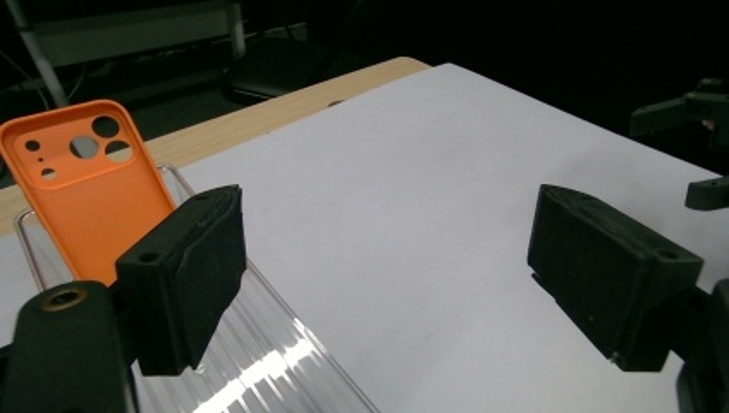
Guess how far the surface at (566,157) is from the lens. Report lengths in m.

about 0.488 m

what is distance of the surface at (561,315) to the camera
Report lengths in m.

about 0.309 m

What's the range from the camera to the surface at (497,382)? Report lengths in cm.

about 26.2 cm

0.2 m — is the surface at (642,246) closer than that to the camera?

yes

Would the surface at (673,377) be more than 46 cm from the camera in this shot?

no

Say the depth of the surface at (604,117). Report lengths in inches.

about 30.4 in

